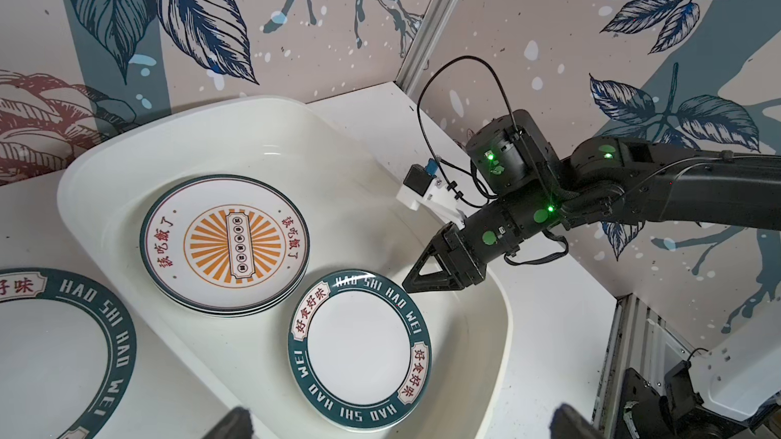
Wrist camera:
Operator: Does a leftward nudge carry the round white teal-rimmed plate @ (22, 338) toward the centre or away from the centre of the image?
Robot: Away from the centre.
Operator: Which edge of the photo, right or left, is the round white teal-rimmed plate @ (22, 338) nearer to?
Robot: Left.
